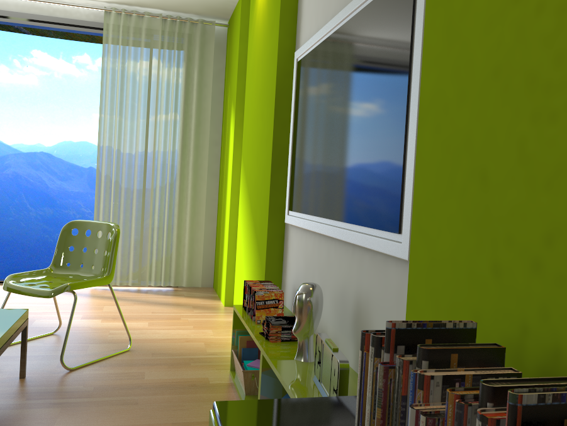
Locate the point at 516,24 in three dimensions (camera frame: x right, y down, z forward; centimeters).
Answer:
(44, -35, 104)

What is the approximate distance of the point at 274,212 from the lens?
10.4 feet

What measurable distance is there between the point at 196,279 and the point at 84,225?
2.04 meters

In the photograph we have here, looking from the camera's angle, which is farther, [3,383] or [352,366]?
[3,383]

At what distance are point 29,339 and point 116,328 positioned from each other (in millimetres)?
573

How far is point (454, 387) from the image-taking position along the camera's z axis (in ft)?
2.42

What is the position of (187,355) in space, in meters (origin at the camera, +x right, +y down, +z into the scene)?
(-0.57, 0.85, 3.36)

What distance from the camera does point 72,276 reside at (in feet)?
11.3

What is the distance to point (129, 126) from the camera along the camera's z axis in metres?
5.23

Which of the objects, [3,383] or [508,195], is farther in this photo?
[3,383]

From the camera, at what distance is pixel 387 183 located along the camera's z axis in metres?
1.76

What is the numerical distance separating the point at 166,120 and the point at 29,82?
6830 mm

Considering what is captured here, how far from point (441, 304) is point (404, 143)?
22.2 inches

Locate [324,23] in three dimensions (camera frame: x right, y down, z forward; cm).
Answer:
(19, -90, 262)

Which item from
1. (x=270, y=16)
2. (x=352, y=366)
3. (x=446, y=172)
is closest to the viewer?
(x=446, y=172)

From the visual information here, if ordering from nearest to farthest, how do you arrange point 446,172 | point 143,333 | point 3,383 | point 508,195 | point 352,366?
1. point 508,195
2. point 446,172
3. point 352,366
4. point 3,383
5. point 143,333

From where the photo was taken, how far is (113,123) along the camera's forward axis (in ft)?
17.2

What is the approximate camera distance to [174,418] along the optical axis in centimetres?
247

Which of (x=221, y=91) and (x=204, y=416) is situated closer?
(x=204, y=416)

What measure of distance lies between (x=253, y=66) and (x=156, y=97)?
5.55 feet

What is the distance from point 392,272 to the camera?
1.77 m

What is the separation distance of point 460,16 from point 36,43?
1121 cm

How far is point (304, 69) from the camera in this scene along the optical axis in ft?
9.26
